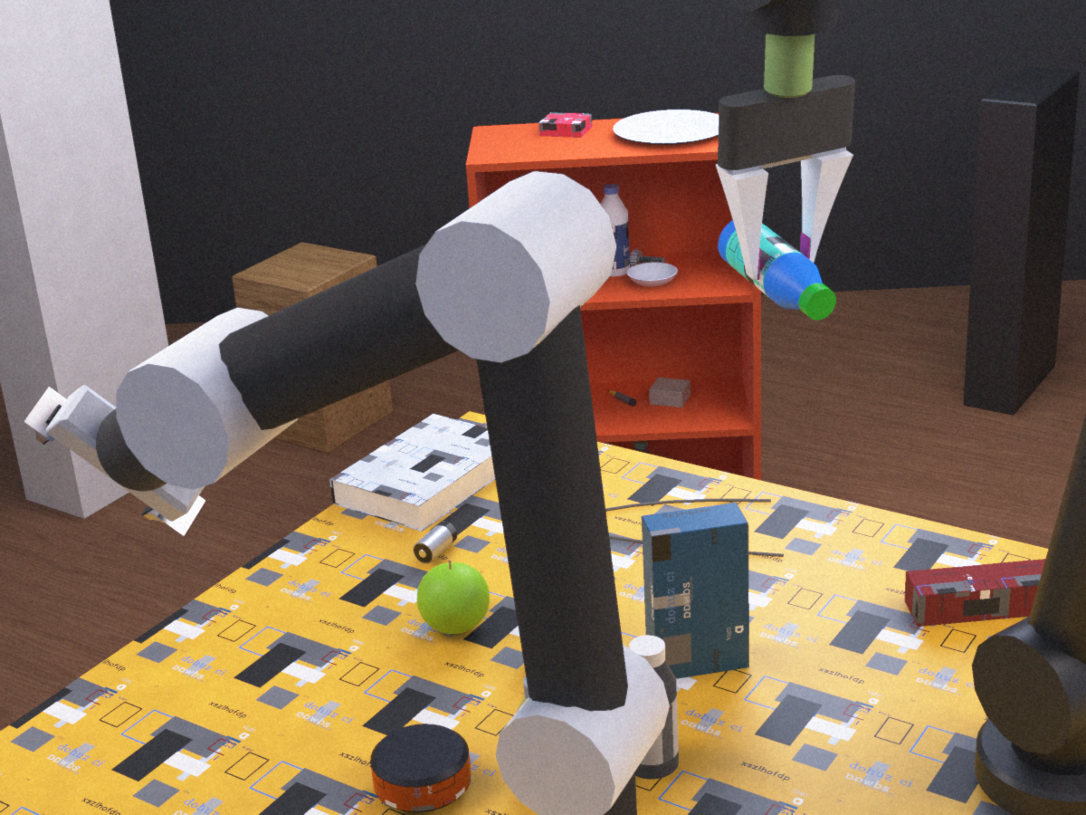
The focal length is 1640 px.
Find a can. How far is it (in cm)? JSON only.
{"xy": [421, 768], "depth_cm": 138.6}
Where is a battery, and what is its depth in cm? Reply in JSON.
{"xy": [434, 542], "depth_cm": 175.1}
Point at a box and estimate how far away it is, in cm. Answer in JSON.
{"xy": [698, 588], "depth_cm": 150.0}
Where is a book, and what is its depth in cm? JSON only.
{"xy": [418, 474], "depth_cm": 187.2}
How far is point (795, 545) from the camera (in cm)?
174.4
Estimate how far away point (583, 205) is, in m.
1.02
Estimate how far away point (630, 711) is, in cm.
113.8
